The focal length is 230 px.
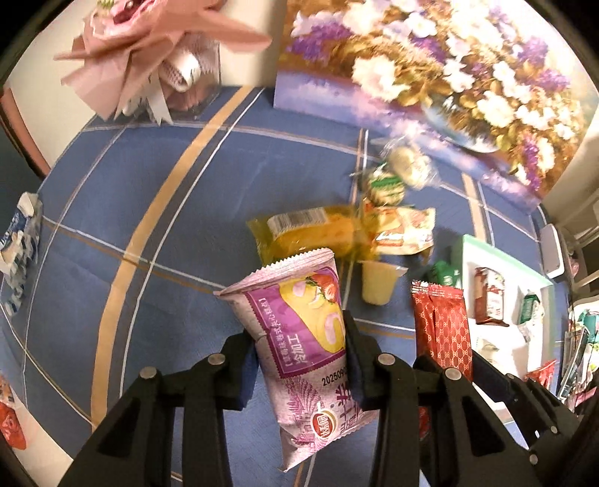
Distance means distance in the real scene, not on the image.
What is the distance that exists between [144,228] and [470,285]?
0.41 meters

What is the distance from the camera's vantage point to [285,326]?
0.281 feet

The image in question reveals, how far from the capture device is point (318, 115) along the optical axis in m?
0.33

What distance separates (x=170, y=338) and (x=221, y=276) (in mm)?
80

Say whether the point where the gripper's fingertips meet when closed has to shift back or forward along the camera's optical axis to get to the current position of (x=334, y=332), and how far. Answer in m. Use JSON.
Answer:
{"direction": "back", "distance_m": 0.040}

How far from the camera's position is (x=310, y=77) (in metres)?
0.27

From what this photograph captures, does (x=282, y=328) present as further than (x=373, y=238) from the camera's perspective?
No

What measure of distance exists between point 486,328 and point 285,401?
285 mm

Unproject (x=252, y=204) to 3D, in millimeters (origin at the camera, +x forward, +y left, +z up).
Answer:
(249, 52, 58)

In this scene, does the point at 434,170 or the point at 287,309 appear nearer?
the point at 287,309

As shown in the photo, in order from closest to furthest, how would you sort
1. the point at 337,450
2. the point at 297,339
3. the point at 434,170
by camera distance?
1. the point at 297,339
2. the point at 337,450
3. the point at 434,170

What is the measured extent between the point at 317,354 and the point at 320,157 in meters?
0.27

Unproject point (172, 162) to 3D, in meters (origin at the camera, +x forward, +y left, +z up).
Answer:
(0.265, 0.174, 0.131)

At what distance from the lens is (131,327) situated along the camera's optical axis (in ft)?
0.60

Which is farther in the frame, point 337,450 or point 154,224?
point 154,224

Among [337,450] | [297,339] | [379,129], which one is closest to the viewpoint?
[297,339]

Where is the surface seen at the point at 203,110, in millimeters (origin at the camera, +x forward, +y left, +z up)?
(316, 165, 255)

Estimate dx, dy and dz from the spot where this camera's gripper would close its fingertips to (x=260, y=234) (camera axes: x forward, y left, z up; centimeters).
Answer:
(7.8, 3.5, 5.5)

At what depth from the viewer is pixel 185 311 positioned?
0.20m

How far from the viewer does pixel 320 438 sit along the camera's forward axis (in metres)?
0.08

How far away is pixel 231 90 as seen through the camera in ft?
1.14

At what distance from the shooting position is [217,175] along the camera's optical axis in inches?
10.26

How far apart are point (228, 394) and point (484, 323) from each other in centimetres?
27.4

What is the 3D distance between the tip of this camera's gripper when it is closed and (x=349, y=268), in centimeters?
11.5

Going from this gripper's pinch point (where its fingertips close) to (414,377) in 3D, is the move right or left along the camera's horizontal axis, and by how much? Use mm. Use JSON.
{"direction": "right", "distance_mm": 41}

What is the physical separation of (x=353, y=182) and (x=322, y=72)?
0.18 meters

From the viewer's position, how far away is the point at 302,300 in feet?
0.30
